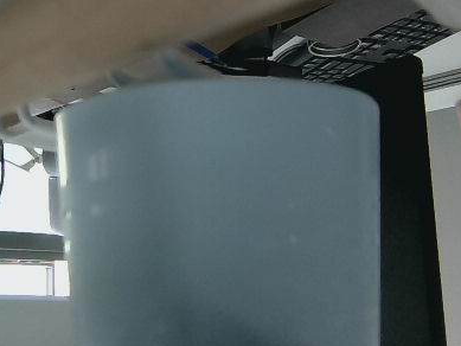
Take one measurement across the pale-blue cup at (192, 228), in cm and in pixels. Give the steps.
Actual size ≈ 7.0 cm
Edges: (66, 228), (379, 228)
Apparent size = 379 − 66 = 313 px
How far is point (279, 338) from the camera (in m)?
0.103
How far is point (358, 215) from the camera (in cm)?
11.5
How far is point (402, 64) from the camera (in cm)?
42.9
